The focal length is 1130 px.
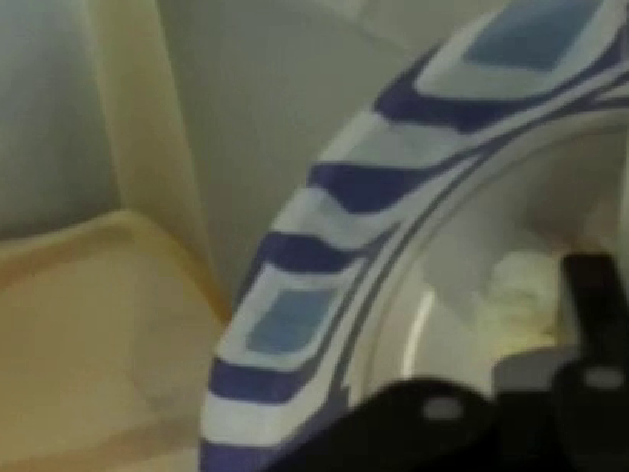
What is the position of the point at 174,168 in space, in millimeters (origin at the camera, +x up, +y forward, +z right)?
(11, 179, -21)

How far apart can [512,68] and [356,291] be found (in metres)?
0.039

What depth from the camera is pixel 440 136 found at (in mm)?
151

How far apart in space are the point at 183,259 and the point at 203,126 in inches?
0.88

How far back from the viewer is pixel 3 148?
0.180m

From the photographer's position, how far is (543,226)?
7.54 inches

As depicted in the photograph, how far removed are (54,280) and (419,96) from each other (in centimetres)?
6.2

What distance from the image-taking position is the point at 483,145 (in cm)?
15.6

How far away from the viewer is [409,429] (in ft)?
0.378

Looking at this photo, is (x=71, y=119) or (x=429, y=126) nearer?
(x=429, y=126)

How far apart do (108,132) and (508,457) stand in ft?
0.292

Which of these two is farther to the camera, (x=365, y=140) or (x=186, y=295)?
(x=186, y=295)

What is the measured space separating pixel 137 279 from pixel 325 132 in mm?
38

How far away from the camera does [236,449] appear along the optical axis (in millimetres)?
163

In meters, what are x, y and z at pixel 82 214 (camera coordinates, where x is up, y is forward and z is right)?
(0.003, 0.183, -0.036)

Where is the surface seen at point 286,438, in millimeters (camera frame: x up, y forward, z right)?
(-29, 165, -4)

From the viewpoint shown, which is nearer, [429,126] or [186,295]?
[429,126]

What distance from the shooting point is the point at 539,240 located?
0.192 m

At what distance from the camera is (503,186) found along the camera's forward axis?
0.190 meters

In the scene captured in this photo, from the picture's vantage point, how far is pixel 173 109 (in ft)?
0.583
